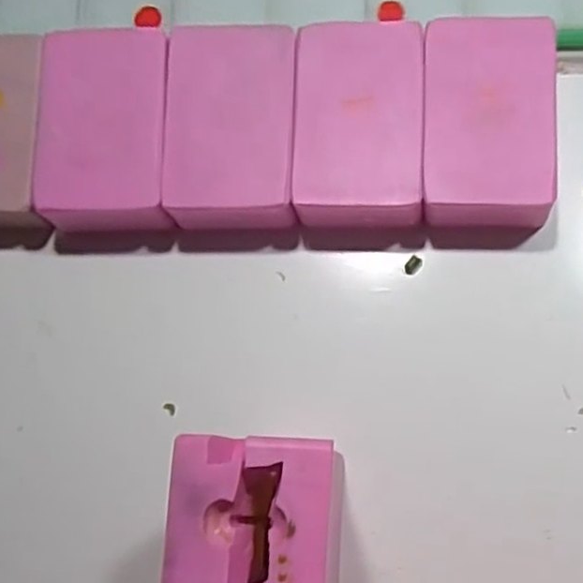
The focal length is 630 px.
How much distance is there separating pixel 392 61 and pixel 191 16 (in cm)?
8.4

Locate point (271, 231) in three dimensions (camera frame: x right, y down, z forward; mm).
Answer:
(-6, -21, 247)

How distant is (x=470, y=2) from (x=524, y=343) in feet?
0.44

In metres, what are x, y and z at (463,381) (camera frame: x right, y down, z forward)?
(0.063, 0.033, 0.222)

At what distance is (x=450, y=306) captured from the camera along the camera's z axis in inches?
9.11

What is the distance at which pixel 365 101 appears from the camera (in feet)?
0.79

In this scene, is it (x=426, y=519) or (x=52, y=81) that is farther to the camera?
(x=52, y=81)

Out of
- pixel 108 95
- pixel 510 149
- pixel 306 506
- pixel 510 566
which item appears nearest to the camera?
pixel 306 506

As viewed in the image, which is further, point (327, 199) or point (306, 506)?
point (327, 199)

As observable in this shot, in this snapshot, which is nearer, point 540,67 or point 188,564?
point 188,564

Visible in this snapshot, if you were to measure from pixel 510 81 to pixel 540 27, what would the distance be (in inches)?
0.90

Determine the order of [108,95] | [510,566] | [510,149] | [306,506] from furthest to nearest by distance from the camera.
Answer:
1. [108,95]
2. [510,149]
3. [510,566]
4. [306,506]

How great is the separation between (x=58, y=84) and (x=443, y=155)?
141mm

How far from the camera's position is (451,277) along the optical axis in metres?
0.23

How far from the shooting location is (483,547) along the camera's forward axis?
0.20 meters

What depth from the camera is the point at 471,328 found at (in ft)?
0.75

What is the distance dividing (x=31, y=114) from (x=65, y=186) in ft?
0.10

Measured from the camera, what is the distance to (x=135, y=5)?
28.3cm

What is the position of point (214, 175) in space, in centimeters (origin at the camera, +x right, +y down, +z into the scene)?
(-2.5, -3.9, 24.2)

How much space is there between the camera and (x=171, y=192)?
24.3cm

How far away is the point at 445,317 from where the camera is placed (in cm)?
23.0

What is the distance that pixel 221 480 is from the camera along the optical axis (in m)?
0.16

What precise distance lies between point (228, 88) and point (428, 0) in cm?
8.6
